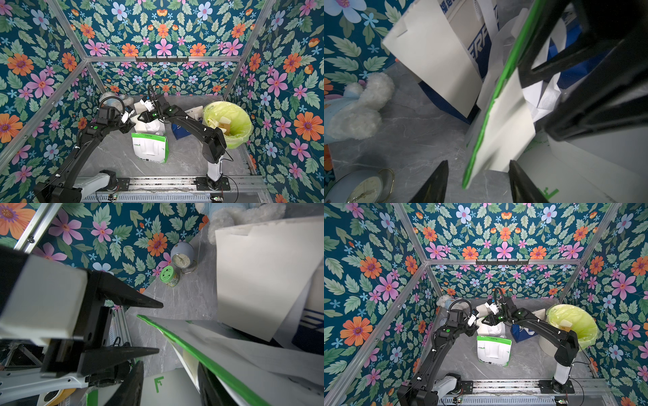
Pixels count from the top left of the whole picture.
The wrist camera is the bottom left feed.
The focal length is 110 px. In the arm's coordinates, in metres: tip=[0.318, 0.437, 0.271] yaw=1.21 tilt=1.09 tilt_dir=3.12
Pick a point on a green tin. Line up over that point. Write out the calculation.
Green tin: at (169, 275)
Where the gripper would land: (223, 371)
Error right in the image ≈ -0.118 m
Error up in the image ≈ 0.300 m
Image right, in the arm's axes = (cos(yaw), sin(yaw)) = (cos(1.21), sin(1.21)) = (0.353, 0.936)
Image up, in the arm's axes = (-sin(yaw), cos(yaw)) = (-0.936, 0.353)
Move = error right × image right + error up × image up = -0.118 × (0.353, 0.936) + 0.300 × (-0.936, 0.353) = (-0.322, -0.005) m
New position = tip + move = (0.318, 0.437) + (-0.322, -0.005) = (-0.004, 0.432) m
Length of the move = √((-0.322)² + (-0.005)²) = 0.322 m
Already lined up (within 0.02 m)? 0.322 ≥ 0.02, so no
